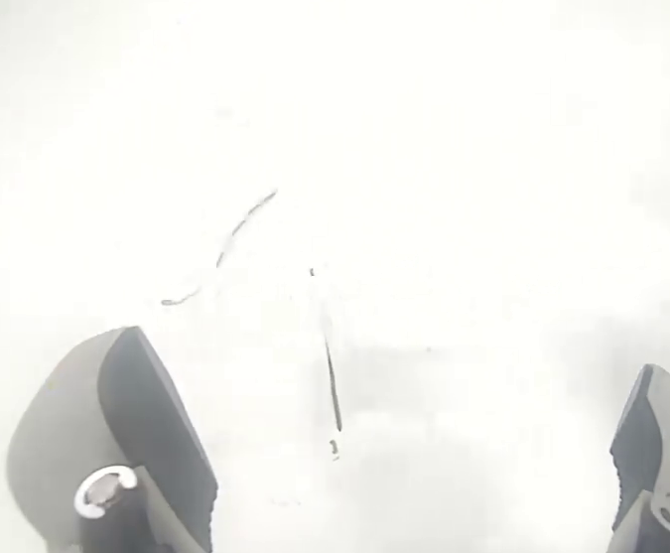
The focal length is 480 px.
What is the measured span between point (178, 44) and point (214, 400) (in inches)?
8.64

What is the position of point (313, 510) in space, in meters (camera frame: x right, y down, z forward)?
(-0.014, 0.133, 0.260)

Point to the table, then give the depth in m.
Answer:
(481, 71), 0.283 m

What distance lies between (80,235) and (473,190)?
9.43 inches

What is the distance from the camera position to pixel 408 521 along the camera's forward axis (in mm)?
248

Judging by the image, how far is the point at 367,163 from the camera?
28.8 centimetres

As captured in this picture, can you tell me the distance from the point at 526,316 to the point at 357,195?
0.119 m

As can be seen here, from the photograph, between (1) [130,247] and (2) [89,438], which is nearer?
(2) [89,438]

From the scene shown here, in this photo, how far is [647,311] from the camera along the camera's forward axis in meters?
0.241

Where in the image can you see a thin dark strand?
(332, 383)

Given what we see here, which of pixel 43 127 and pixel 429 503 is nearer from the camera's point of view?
pixel 429 503

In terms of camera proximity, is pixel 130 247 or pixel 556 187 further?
pixel 130 247

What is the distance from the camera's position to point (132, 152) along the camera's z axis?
31.8 cm

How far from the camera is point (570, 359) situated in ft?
0.804

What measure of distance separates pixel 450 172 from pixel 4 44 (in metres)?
0.304

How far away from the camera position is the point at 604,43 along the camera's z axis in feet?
0.888

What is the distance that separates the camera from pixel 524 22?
28.3 cm

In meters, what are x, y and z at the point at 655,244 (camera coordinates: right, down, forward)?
(0.178, -0.020, 0.245)

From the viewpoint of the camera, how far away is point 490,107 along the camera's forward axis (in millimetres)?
278
